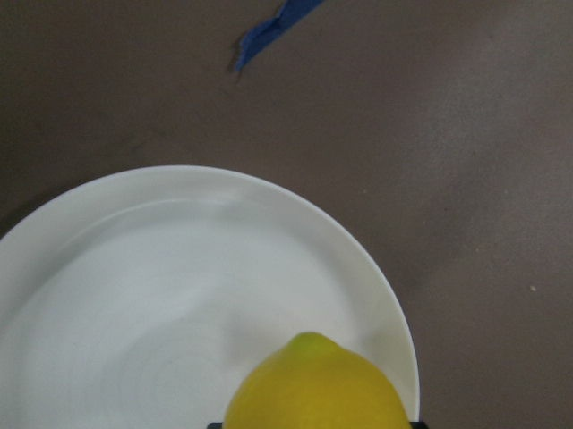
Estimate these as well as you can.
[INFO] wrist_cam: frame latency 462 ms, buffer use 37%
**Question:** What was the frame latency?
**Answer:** 462 ms

**Question:** Estimate depth: pixel (x=113, y=398). Use cm.
**Answer:** 18.8 cm

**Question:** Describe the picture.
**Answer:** A yellow lemon is seen at the bottom edge in front of a white plate on a brown surface, with a blue strip near the top.

**Question:** Find the distance between pixel (x=516, y=153) and the camera. Use cm.
**Answer:** 21.6 cm

**Question:** From the camera's point of view, which is nearer: the plate near (x=135, y=295) or the lemon near (x=312, y=386)?
**Answer:** the lemon

**Question:** What depth does the camera see pixel (x=279, y=63) at? Use cm.
**Answer:** 20.0 cm

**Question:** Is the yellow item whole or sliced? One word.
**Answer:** Whole

